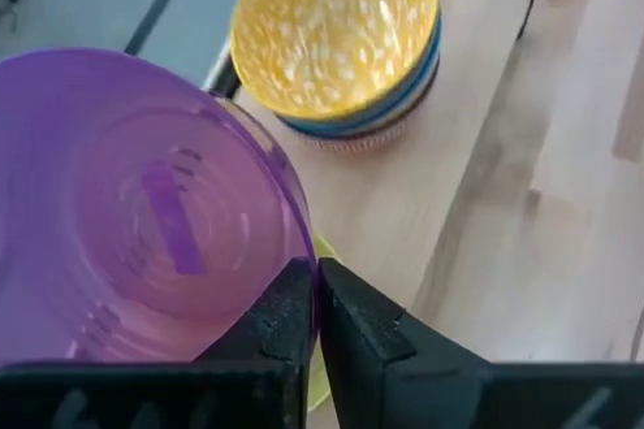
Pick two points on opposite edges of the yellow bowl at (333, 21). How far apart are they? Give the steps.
True size ≈ 10.8 cm
Edges: (230, 42), (426, 42)
Size in the image = 426 − 230 = 196 px
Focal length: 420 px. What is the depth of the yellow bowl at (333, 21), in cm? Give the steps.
Distance from the camera = focal length × true size ÷ size in the image = 420 × 10.8 ÷ 196 = 23.1 cm
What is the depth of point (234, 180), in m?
0.128
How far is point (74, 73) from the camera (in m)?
0.118
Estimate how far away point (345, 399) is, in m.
0.078
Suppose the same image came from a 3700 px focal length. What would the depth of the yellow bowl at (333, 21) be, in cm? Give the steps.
Distance from the camera = focal length × true size ÷ size in the image = 3700 × 10.8 ÷ 196 = 203.9 cm
